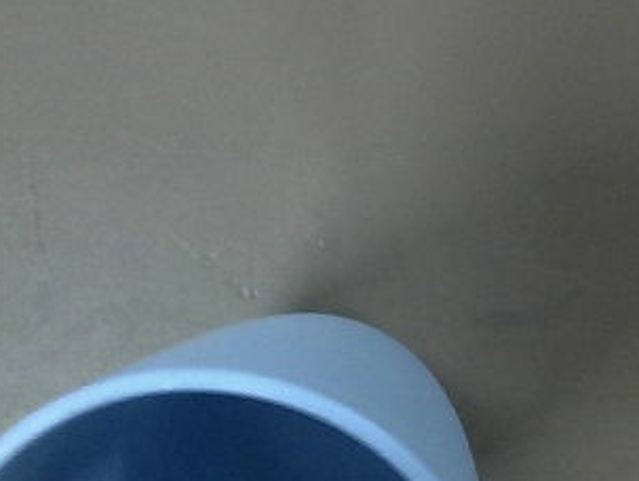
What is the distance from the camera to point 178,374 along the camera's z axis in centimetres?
12.9

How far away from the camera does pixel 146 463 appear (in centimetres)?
19.9

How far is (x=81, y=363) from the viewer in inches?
9.43

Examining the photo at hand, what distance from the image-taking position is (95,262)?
0.774 feet

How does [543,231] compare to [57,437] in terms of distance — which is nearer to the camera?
[57,437]

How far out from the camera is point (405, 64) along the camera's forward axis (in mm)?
218

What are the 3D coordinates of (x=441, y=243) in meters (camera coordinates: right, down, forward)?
(0.028, 0.001, 0.221)

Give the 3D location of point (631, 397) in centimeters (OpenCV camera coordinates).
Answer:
(7.2, 3.6, 21.7)

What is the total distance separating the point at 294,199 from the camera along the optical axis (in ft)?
0.742

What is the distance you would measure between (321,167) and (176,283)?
44 millimetres

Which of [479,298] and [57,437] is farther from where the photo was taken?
[479,298]

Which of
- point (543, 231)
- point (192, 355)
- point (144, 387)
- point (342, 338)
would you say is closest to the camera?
point (144, 387)

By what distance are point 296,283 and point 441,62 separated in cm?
6.0

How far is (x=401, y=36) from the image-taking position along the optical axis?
21.8 centimetres

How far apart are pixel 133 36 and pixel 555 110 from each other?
0.096 meters

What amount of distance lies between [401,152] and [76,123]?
0.244 feet

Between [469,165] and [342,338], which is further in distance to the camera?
[469,165]

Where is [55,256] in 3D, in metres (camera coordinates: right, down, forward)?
(-0.061, 0.004, 0.238)

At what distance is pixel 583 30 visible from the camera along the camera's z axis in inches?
8.28

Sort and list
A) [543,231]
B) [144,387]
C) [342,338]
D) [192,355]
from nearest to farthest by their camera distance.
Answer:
[144,387] < [192,355] < [342,338] < [543,231]

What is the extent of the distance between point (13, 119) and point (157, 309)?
5.4 cm

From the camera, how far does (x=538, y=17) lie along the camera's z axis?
21.2cm

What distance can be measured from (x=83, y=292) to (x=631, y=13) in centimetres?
14.0
